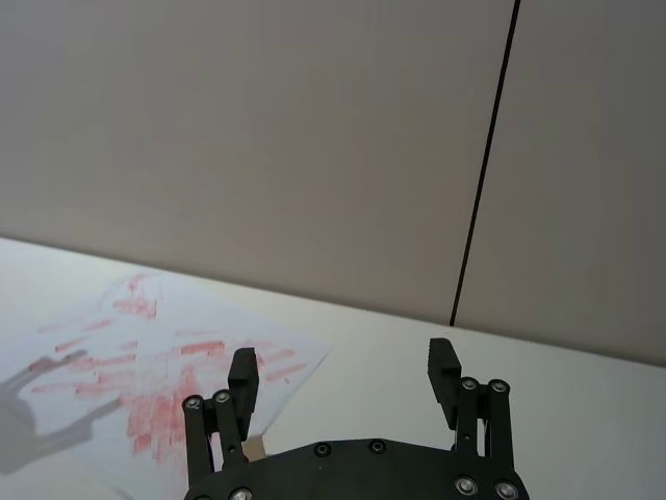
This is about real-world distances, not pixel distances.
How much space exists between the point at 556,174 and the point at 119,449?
42.9cm

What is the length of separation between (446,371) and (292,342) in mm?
296

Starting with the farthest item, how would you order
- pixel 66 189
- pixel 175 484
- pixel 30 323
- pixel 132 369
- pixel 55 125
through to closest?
pixel 66 189 > pixel 55 125 > pixel 30 323 > pixel 132 369 > pixel 175 484

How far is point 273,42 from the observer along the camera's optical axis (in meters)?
0.367

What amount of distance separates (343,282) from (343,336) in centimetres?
7.4

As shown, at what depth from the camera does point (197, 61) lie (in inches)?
15.71

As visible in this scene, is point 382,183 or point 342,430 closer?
point 342,430

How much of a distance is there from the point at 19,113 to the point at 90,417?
39.2 cm

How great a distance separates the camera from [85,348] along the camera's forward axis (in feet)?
1.369

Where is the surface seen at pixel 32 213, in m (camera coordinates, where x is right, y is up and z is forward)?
(-0.437, 0.055, 0.596)

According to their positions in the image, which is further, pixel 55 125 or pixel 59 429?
pixel 55 125

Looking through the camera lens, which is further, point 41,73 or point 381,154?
point 41,73

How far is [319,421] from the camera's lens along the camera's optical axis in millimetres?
352

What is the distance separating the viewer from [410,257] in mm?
449

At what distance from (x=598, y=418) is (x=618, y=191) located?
0.206 meters

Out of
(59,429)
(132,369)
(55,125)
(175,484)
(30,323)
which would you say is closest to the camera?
(175,484)

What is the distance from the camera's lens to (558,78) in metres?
0.316

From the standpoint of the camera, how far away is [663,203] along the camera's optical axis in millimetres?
340

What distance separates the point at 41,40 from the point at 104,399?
38.4 centimetres

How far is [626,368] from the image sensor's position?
1.376 ft

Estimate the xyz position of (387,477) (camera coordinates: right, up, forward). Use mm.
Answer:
(14, -57, 102)

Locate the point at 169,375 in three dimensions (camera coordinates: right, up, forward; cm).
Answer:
(-15.4, -11.9, 38.9)

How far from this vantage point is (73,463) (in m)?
0.312
